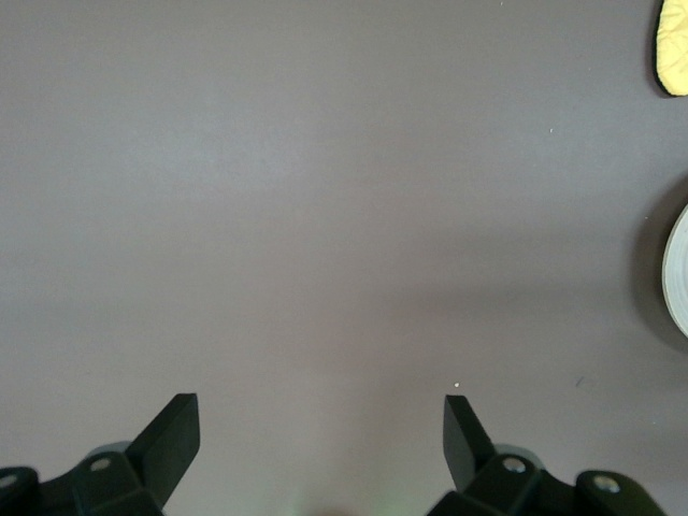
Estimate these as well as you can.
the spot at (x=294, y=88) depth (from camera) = 22.4 inches
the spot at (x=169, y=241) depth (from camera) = 24.0 inches
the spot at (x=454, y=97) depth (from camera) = 22.3 inches
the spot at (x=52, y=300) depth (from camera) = 24.9 inches
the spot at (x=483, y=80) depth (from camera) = 22.1 inches
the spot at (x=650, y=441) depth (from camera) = 25.7 inches
